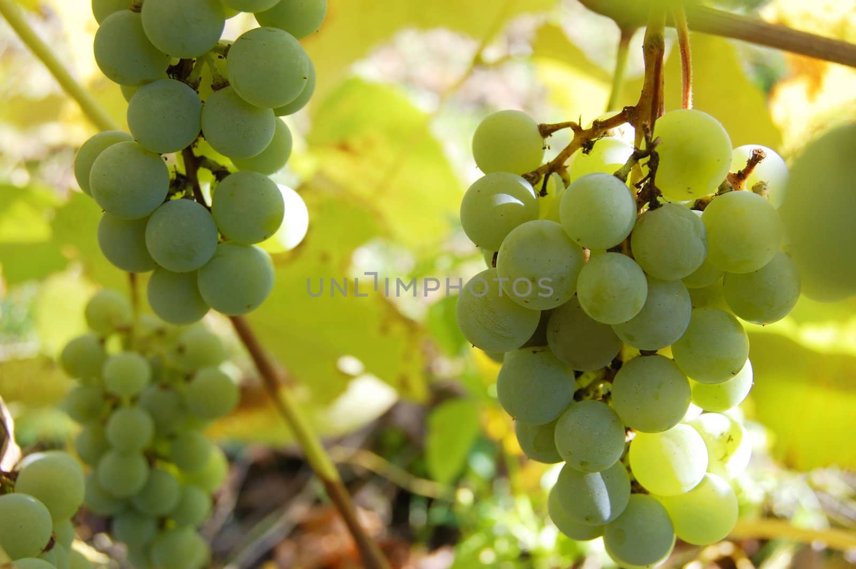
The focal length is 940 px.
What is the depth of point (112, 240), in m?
0.20
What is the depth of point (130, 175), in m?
0.19
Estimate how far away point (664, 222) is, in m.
0.17
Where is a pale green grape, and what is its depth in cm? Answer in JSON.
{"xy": [539, 265], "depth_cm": 17.5}
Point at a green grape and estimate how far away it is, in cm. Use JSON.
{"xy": [691, 154], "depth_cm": 17.9}
